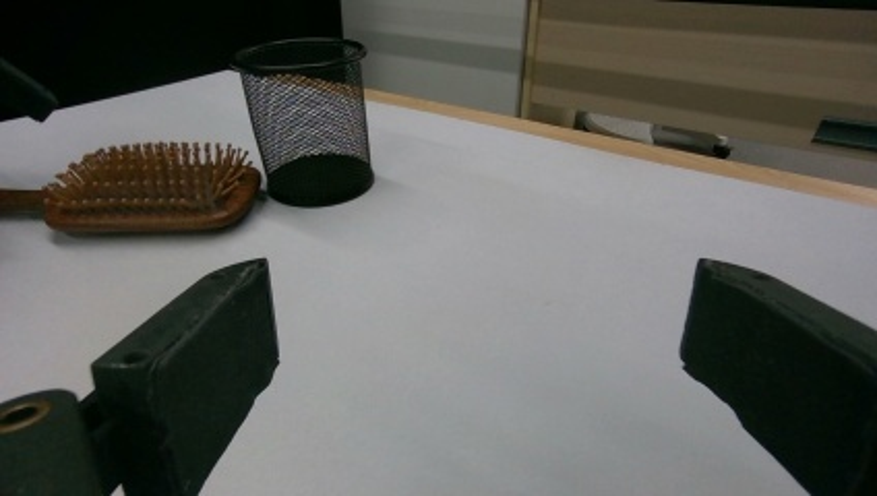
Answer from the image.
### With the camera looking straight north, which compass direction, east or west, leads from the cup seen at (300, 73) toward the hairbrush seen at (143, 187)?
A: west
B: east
A

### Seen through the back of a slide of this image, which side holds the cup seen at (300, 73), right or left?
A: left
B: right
B

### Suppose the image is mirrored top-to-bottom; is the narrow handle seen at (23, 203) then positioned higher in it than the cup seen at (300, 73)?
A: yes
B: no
A

